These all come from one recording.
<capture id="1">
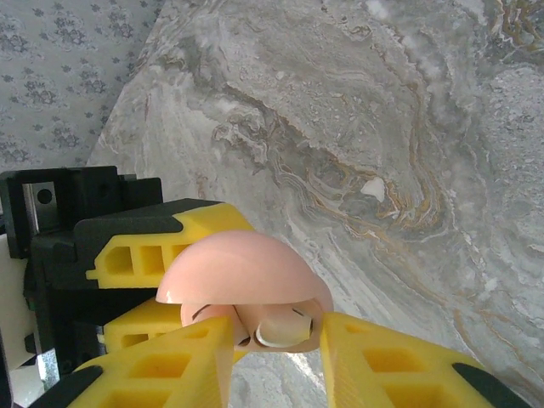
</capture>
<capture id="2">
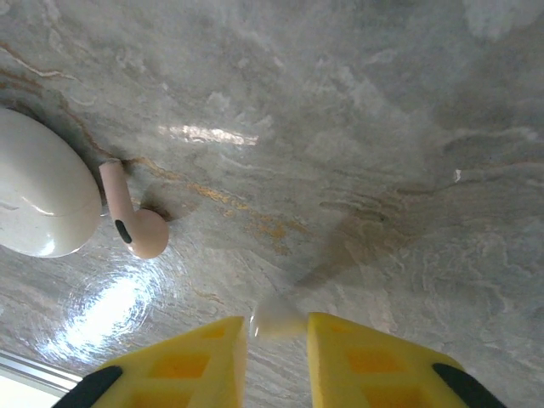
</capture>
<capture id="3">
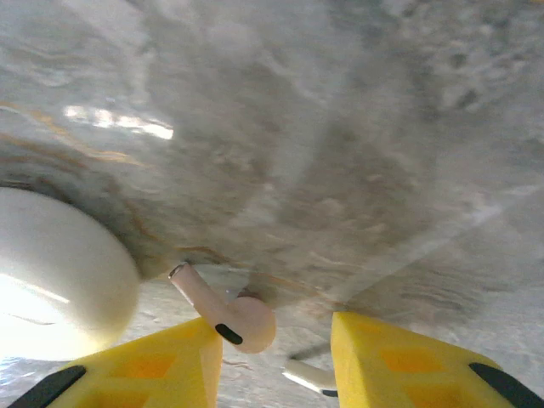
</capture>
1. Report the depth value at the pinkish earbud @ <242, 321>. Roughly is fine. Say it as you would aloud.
Eighty-four millimetres
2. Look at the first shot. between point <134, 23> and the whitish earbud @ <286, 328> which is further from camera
Point <134, 23>
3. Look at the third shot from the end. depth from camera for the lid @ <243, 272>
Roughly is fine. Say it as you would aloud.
Eighty-three millimetres
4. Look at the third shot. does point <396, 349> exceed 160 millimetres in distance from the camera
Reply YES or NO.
NO
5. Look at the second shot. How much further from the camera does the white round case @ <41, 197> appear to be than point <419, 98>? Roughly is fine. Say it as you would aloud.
Twenty-three millimetres
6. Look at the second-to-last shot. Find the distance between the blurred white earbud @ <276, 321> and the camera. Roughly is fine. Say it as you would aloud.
One hundred twelve millimetres
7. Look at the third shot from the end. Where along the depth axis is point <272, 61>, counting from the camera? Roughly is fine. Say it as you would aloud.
Three hundred eighty-two millimetres
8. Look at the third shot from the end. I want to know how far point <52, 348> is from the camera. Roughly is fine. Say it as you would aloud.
One hundred twenty-four millimetres
